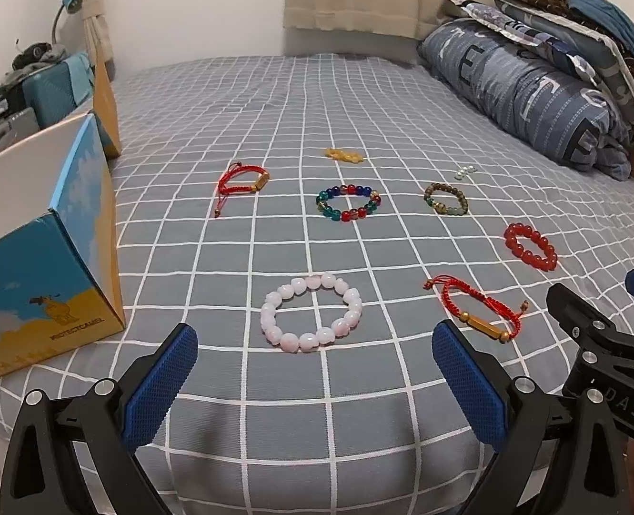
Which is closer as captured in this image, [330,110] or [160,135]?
[160,135]

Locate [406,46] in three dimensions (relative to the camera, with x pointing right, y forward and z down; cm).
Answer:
(39.7, 100.0, -92.4)

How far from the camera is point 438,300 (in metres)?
0.218

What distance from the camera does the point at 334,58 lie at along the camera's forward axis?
0.977 meters

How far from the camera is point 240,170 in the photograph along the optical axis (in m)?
0.352

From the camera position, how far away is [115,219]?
279 millimetres

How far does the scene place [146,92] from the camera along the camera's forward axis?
2.591 feet

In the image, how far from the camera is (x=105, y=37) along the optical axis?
0.752 m

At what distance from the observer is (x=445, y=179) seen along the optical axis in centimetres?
37.2

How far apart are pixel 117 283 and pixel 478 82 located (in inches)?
39.11

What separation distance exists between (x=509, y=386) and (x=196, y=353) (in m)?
0.114

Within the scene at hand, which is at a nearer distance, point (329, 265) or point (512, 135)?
point (329, 265)

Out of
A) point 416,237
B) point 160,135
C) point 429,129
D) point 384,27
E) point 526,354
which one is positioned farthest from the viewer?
point 384,27

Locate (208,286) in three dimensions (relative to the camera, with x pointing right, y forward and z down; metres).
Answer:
(-0.087, 0.224, 0.024)

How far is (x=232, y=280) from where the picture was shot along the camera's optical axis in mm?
229

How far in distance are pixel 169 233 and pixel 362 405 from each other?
23.5cm

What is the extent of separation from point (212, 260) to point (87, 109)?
40.01 inches

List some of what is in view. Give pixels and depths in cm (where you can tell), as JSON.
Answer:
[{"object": "gold tube", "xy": [483, 325], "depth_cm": 19.0}, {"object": "multicolour bead bracelet", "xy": [348, 202]}, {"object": "brown bead bracelet", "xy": [445, 198]}, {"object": "red bead bracelet", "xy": [531, 246]}, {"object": "pink bead bracelet", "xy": [310, 314]}]
